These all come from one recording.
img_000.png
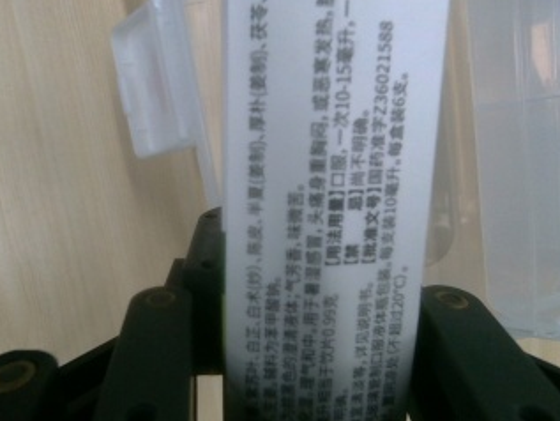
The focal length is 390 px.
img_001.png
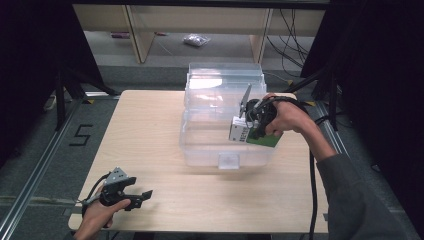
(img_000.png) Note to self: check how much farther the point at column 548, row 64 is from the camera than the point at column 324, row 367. 243 mm.
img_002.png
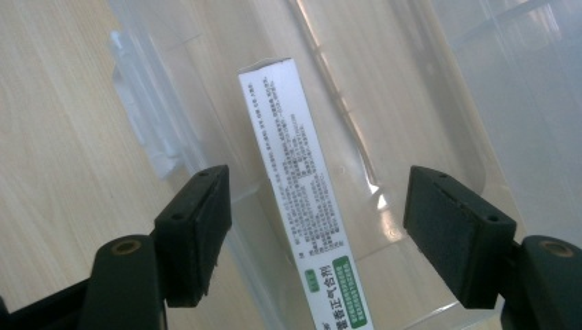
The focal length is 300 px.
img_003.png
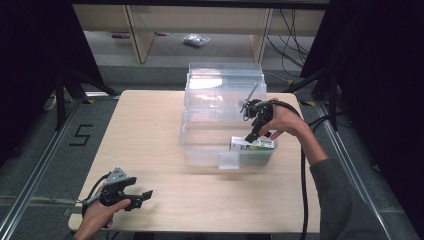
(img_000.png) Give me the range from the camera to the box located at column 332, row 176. 59 mm.
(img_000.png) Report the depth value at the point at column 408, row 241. 66 mm.
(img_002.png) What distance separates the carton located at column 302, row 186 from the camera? 139 mm.
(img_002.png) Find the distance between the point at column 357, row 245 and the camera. 244 mm.
